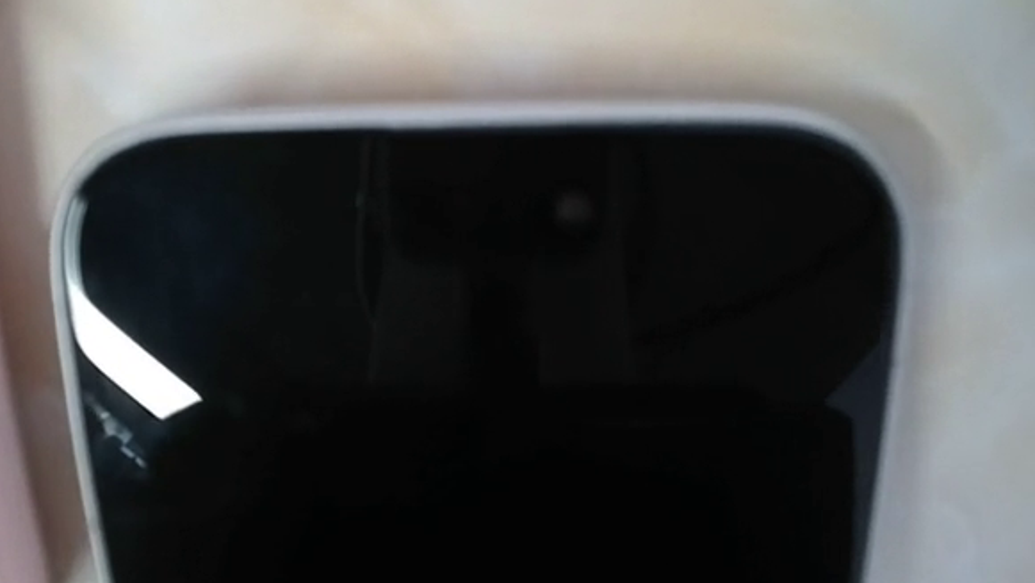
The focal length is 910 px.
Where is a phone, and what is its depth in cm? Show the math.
Location: (481, 414)
Endpoints: (72, 419), (886, 419)
Apparent span = 886 - 72 = 814 px
Actual span ≈ 7.4 cm
Depth = focal length · actual span / apparent span = 910 · 7.4 / 814 = 8.3 cm
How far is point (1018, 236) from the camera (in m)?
0.081
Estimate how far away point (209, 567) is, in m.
0.081
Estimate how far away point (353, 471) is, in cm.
7.8
